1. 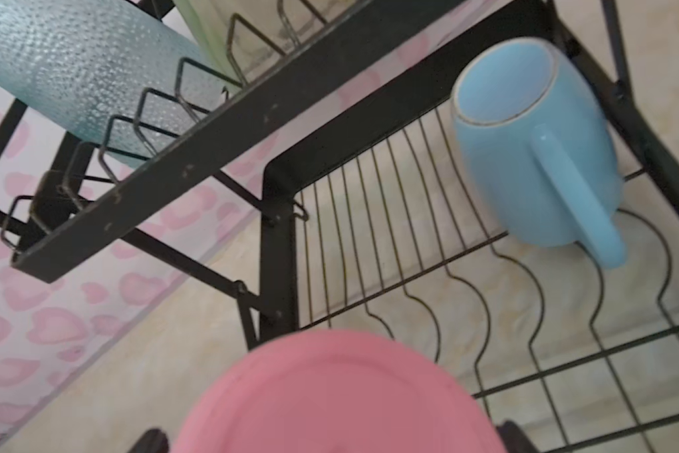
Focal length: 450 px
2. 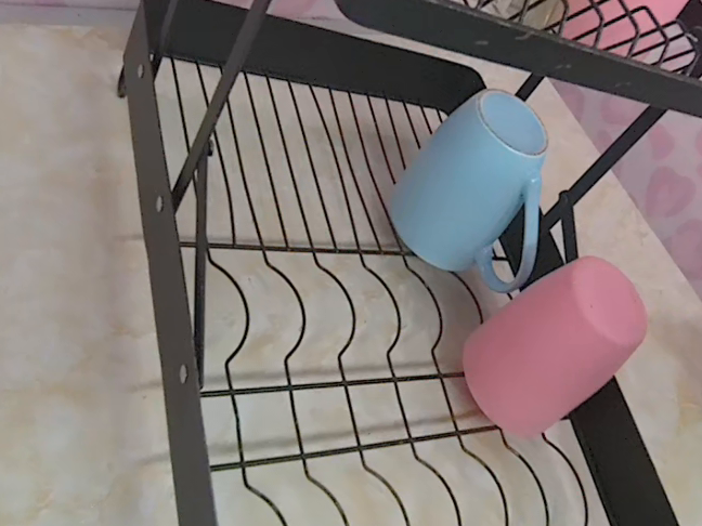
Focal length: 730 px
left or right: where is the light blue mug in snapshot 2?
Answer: Right
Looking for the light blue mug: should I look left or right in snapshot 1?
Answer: Right
